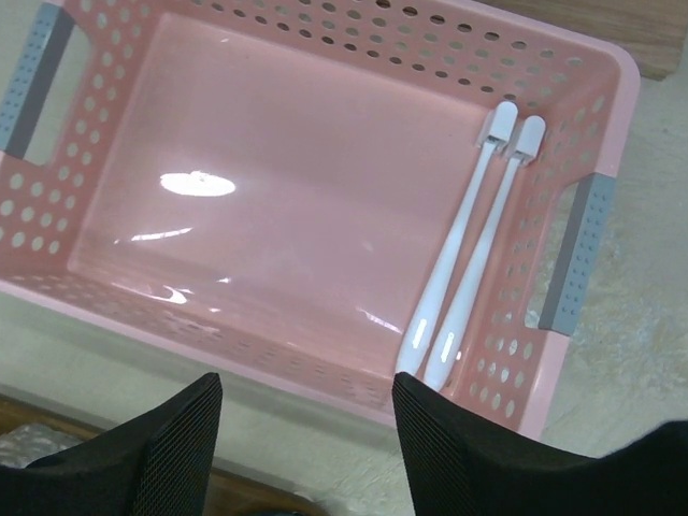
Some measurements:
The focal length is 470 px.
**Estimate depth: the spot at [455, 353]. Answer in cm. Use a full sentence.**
The camera sees the spot at [455, 353] at a depth of 29.5 centimetres.

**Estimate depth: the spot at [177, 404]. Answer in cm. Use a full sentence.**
The camera sees the spot at [177, 404] at a depth of 10.4 centimetres.

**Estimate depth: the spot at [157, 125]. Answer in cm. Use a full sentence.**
The camera sees the spot at [157, 125] at a depth of 30.7 centimetres.

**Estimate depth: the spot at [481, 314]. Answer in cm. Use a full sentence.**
The camera sees the spot at [481, 314] at a depth of 29.9 centimetres.

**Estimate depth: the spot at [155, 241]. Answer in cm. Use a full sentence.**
The camera sees the spot at [155, 241] at a depth of 30.0 centimetres.

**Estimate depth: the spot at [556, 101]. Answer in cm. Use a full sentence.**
The camera sees the spot at [556, 101] at a depth of 28.6 centimetres.

